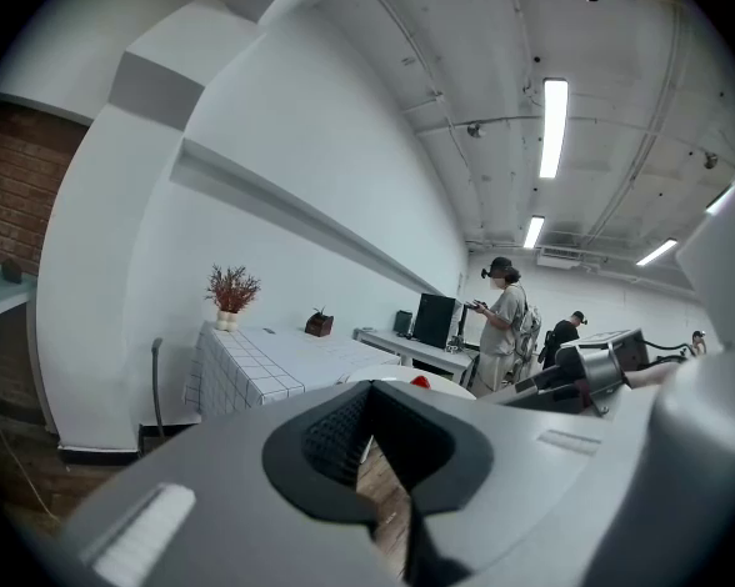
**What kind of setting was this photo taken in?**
It is an indoor room with white walls and bright ceiling lights.

**Along the camera's optical axis, how much farther is point x=230, y=186 than the table at x=263, y=356 in meters? Leave out the unit.**
0.19

**From where this photo was taken, how far away is the point at x=431, y=319 in meters? Leave out the unit.**
1.71

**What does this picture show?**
A wide-angle view past a dark gripper shows a white-walled room with tables, a vase of reddish dried plants, and people wearing caps or headgear in the background.

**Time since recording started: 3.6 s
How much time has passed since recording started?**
3.6 seconds

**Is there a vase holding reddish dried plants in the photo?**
Yes, a pale vase holds reddish dried plants.

